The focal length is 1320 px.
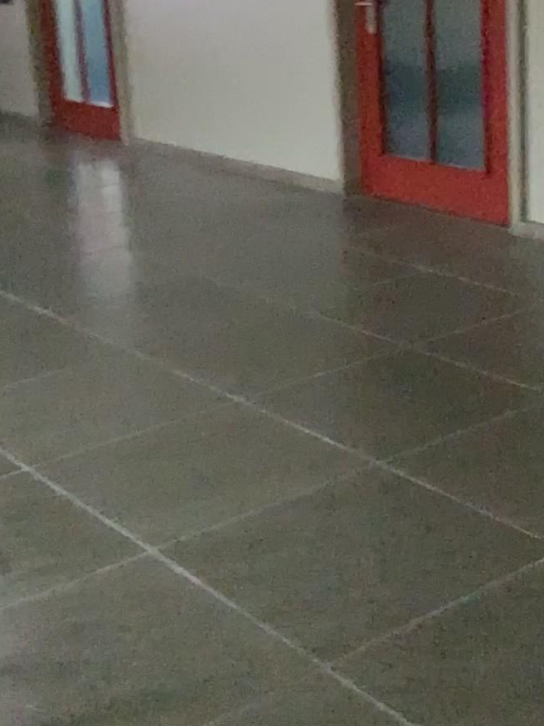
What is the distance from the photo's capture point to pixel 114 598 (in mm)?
2988

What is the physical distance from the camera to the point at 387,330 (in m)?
4.61

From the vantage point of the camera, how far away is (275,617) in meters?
2.86

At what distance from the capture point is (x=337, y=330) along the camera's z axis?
15.3ft

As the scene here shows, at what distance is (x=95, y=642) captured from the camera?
2.81 meters

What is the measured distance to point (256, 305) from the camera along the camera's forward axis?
4974mm

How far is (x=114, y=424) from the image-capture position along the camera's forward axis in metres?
3.99

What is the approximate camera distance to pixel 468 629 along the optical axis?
9.00ft

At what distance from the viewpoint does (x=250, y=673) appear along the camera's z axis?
2664 mm
